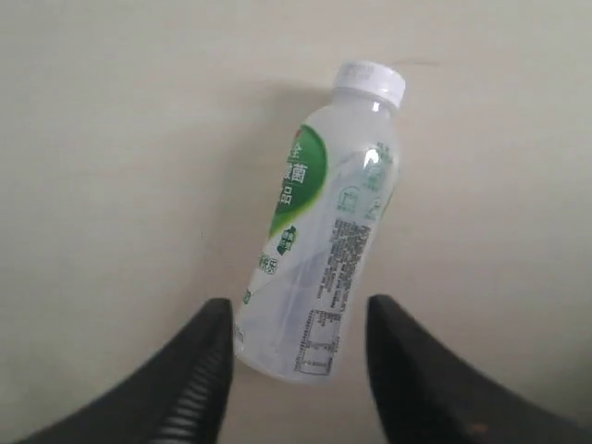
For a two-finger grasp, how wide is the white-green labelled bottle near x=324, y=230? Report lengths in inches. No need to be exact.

About 2 in

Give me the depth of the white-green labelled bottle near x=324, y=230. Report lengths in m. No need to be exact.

About 0.24 m

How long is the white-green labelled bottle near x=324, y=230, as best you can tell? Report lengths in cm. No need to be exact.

About 18 cm

